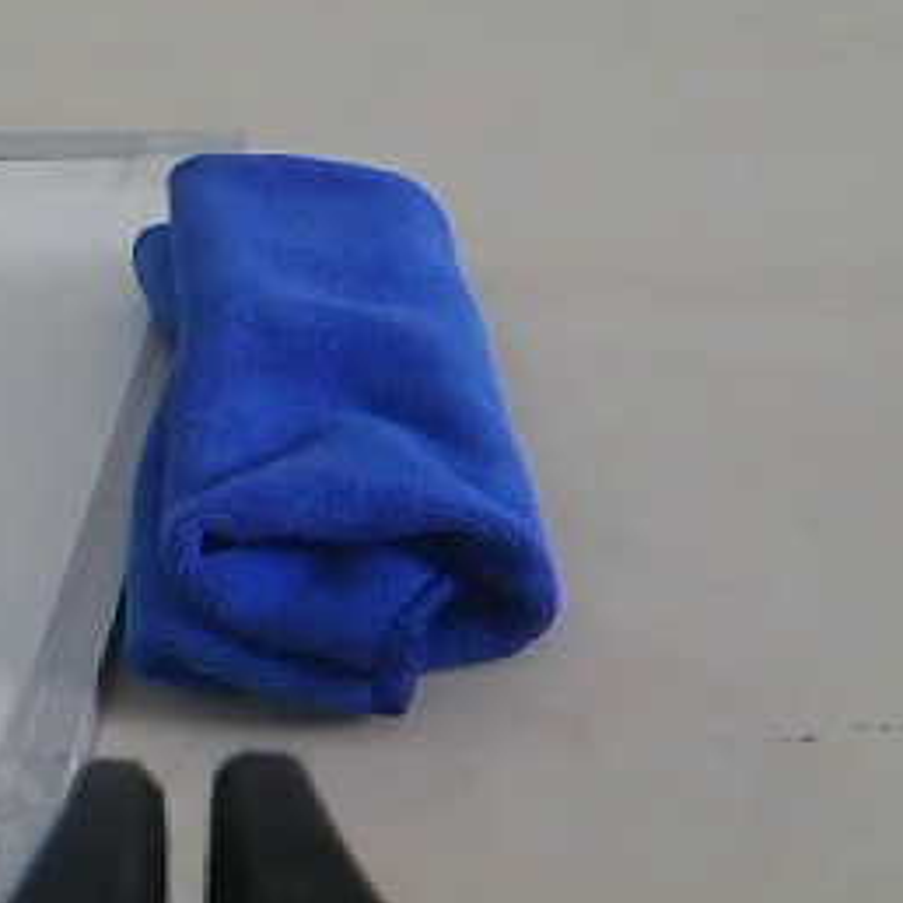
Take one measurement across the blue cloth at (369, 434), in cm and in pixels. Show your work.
Physical span: about 7.9 cm
Edges: (155, 430), (512, 437)
Span in pixels = sqrt((512 - 155)^2 + (437 - 430)^2) = 357 px
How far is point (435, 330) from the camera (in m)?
0.397
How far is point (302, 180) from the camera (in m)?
0.437
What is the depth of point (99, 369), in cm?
44.9
